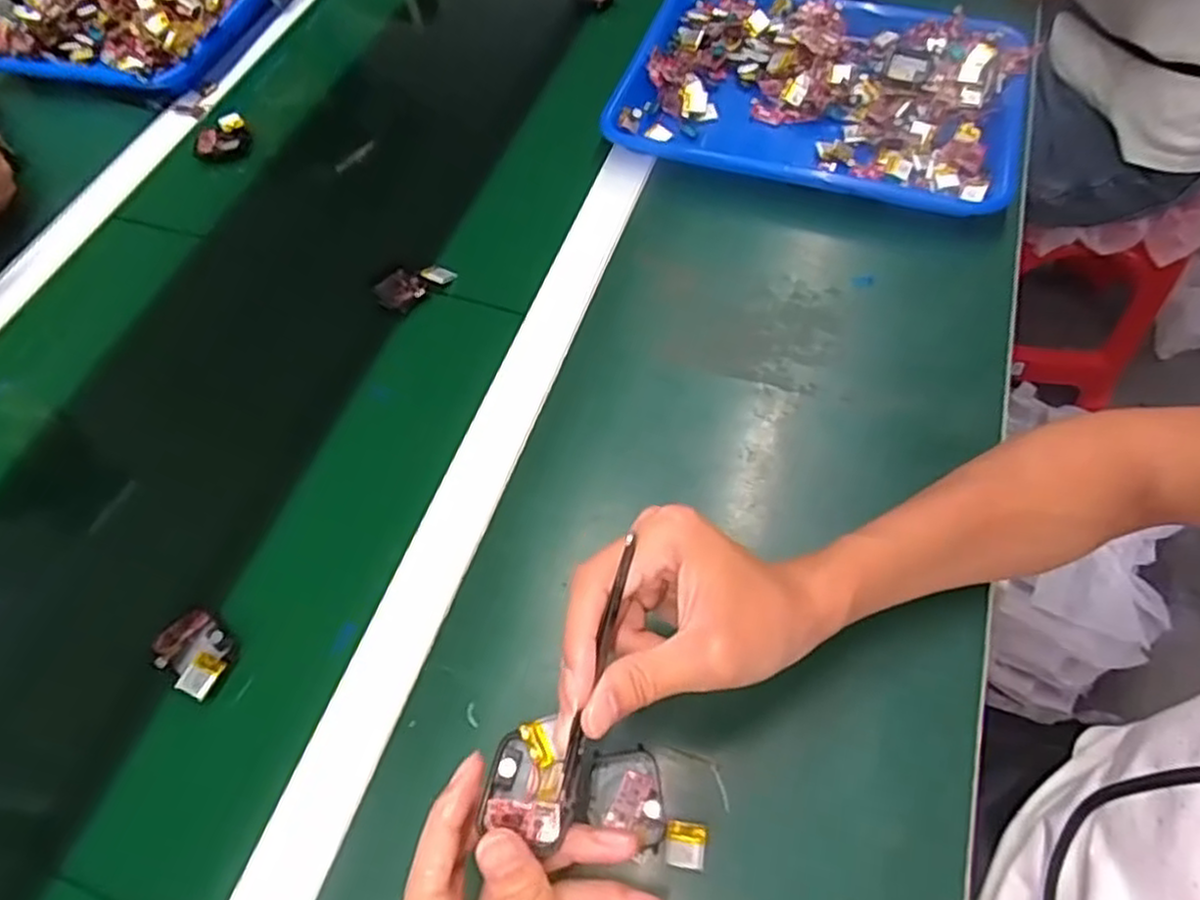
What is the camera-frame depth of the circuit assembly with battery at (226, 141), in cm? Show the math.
Edges: (195, 140), (252, 140)
Actual size across the line of sight ≈ 5.3 cm
Size in pixels = 252 − 195 = 57 px
Focal length ≈ 730 px
Distance = focal length × actual size ÷ size in pixels = 730 × 5.3 ÷ 57 = 67.9 cm
